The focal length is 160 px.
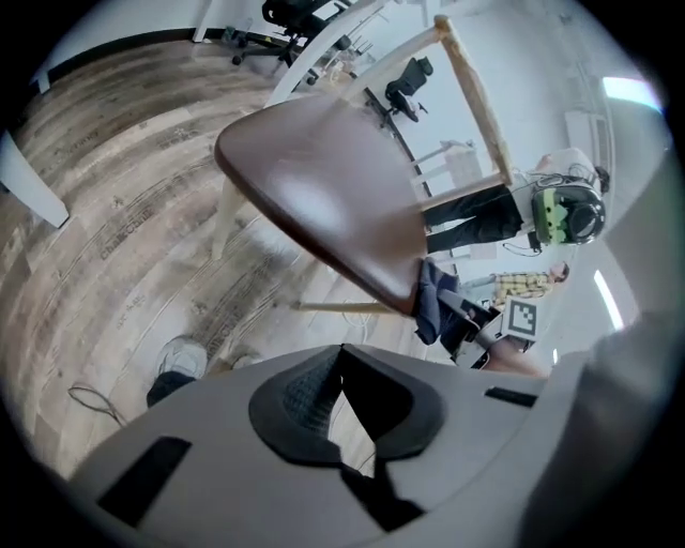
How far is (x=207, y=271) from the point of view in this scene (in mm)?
379

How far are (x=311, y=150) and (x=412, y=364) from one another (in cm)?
20.9

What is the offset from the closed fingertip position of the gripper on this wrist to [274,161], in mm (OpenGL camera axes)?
(-64, 147, -9)

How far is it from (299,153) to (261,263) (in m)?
0.43

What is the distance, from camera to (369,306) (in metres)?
0.36

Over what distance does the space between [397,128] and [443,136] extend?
764mm

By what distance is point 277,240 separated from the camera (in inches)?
21.74

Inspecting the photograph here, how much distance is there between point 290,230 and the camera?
13.1 cm

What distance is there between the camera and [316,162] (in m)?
0.15

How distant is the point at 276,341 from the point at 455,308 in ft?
1.67

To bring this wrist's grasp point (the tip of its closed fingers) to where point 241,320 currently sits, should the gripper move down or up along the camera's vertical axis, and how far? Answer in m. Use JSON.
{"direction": "down", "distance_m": 0.099}

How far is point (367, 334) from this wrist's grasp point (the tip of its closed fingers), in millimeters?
776

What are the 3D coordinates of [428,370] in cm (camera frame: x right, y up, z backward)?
(4.4, -5.0, -6.6)

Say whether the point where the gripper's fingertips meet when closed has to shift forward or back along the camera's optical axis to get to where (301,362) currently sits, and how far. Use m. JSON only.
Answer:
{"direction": "back", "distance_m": 0.029}

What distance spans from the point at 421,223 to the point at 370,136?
239mm

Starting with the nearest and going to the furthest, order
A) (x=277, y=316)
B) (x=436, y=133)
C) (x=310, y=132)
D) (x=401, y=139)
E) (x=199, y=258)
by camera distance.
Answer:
(x=310, y=132) < (x=199, y=258) < (x=277, y=316) < (x=436, y=133) < (x=401, y=139)

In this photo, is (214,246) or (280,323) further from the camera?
(280,323)

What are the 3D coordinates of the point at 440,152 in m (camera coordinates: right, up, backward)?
(1.180, 1.376, -1.470)

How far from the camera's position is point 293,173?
0.434ft

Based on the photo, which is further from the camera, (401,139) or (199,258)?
(401,139)

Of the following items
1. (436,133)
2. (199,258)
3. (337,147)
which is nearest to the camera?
(337,147)

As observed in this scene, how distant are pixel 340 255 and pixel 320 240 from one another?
0.089 ft

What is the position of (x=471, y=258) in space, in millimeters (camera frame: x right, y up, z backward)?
(1265, 106, -1303)

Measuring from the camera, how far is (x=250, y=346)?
43.0cm

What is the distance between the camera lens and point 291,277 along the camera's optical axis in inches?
22.48

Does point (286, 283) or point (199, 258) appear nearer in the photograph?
point (199, 258)

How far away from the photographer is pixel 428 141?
2043mm
